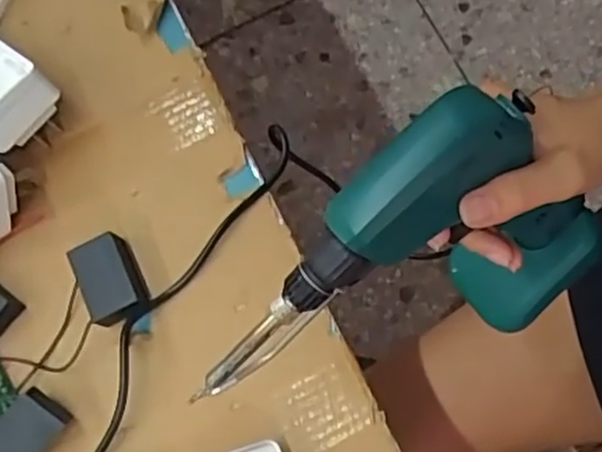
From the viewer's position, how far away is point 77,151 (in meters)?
0.481

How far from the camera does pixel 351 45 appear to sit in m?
1.280

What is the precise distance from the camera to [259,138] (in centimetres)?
127.3

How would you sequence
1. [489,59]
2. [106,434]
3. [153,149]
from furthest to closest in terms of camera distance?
[489,59], [153,149], [106,434]

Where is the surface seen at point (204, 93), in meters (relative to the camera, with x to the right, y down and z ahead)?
(-0.060, -0.086, 0.471)

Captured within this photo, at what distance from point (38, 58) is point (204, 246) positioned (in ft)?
0.596

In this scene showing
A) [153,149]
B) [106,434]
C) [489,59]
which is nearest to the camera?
[106,434]

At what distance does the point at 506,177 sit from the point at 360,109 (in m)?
0.973

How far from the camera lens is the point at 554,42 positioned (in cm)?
120.1

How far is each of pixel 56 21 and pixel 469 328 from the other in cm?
36.1

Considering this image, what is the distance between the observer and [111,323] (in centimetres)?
42.9

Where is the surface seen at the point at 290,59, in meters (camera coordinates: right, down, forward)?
(-0.011, -0.307, 1.305)

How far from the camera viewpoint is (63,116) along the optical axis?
1.582ft

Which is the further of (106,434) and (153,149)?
(153,149)

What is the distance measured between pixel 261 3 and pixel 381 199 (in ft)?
3.818

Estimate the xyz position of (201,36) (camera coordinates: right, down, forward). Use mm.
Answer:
(-175, -355, 1356)

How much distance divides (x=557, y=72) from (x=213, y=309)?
3.178ft

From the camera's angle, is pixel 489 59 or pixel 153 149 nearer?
pixel 153 149

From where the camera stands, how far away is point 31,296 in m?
0.455

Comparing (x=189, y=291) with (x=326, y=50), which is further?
(x=326, y=50)

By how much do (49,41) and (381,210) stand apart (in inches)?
13.01

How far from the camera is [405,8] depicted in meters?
1.269

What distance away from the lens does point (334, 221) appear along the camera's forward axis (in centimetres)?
28.2
